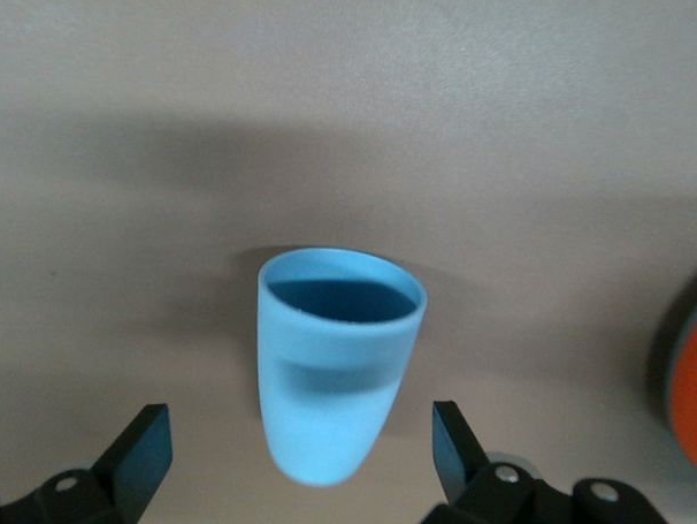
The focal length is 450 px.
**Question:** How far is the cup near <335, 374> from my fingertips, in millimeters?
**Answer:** 35 millimeters

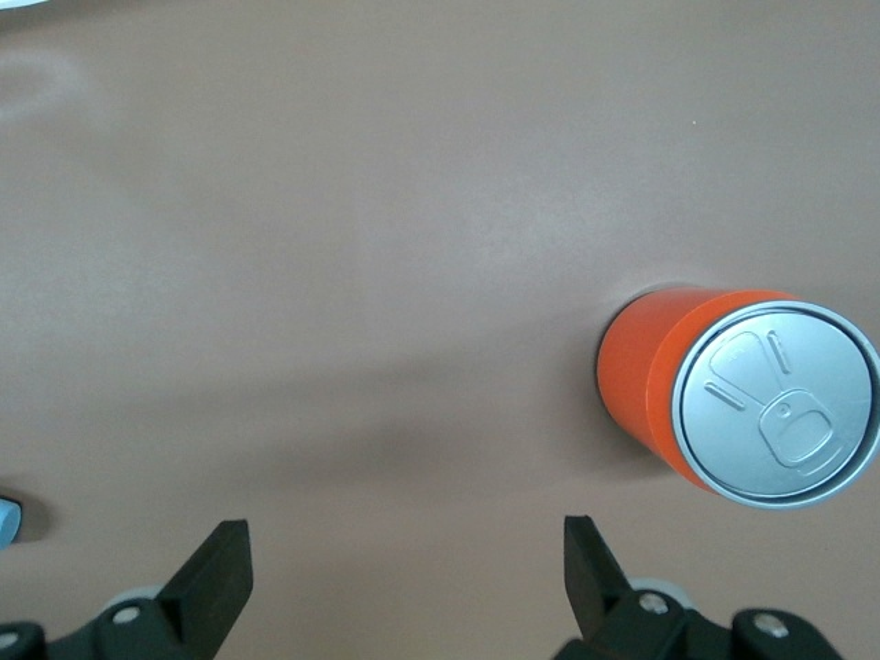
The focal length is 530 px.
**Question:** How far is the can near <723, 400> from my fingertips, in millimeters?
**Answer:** 339 millimeters

